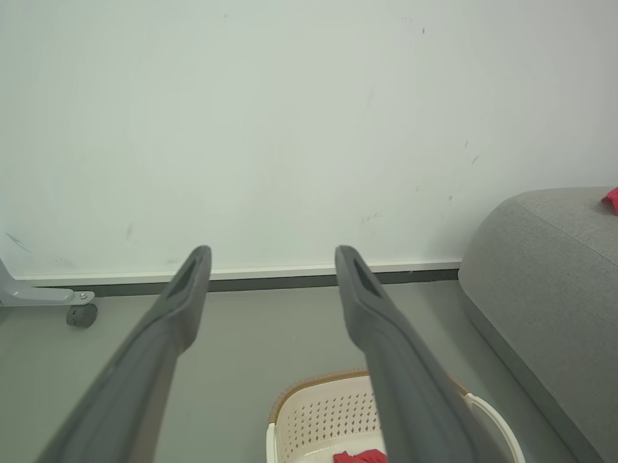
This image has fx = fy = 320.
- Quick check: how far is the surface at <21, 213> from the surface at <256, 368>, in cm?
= 61.3
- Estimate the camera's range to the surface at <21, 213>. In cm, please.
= 59.7
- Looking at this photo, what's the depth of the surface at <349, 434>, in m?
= 0.520
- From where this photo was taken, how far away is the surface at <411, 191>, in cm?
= 75.6
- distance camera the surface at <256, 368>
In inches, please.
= 24.4
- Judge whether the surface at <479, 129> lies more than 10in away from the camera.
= yes
